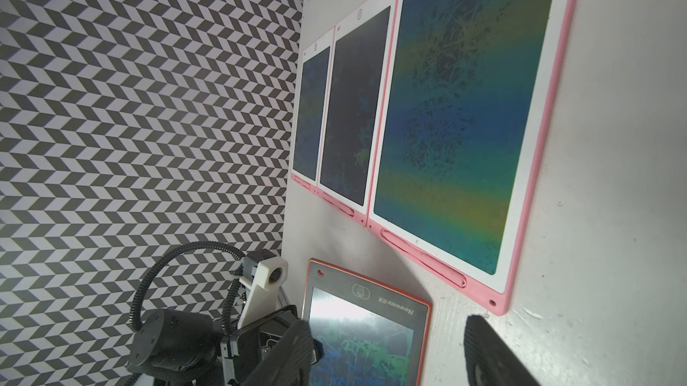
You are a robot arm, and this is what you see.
**Give the two-axis move, ignoring depth, that centers the gripper on the tablet @ (484, 9). Reply in plain English.**
You'd go 3.6 inches to the right and 4.4 inches up.

**How much farther forward along the gripper's axis is the tablet @ (484, 9) than the fingertips? Reply in plain English.**
Something like 6.7 inches.

